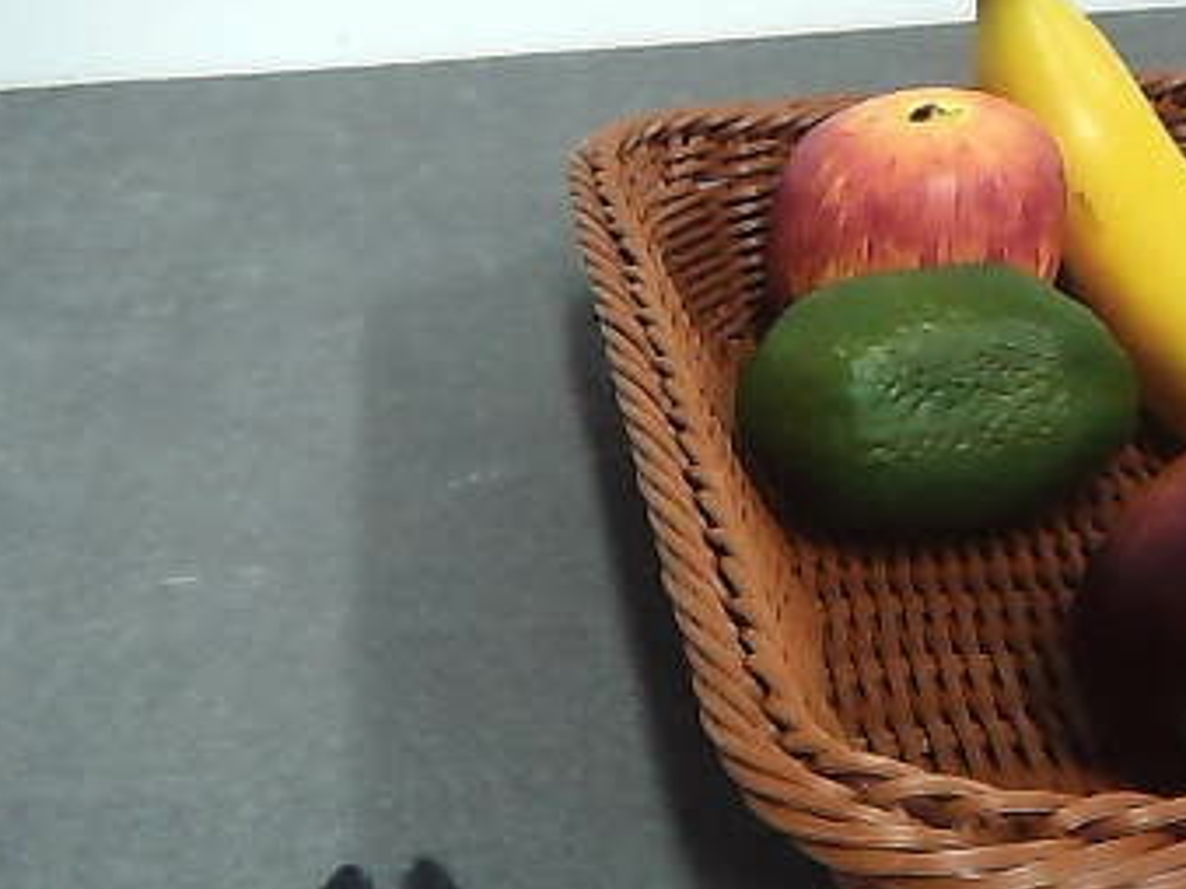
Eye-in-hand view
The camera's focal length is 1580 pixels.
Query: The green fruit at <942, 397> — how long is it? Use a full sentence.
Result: Along its longest axis, the green fruit at <942, 397> measures 3.2 inches.
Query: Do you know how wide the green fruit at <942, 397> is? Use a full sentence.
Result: To fit around the green fruit at <942, 397>, the fingers should spread 2.2 inches.
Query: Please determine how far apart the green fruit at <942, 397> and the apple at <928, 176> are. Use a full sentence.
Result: The straight-line distance between the green fruit at <942, 397> and the apple at <928, 176> is 2.8 inches.
